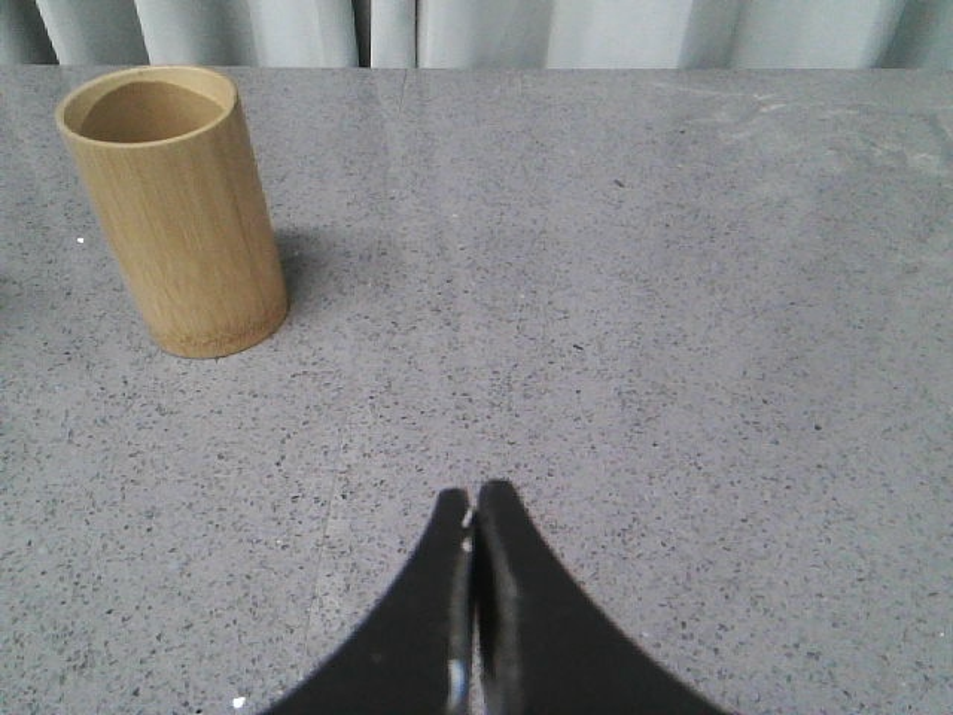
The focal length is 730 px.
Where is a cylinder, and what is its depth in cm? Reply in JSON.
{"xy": [176, 122], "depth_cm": 37.9}
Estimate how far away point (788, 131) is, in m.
0.582
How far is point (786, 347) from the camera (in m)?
0.407
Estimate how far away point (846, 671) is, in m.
0.281
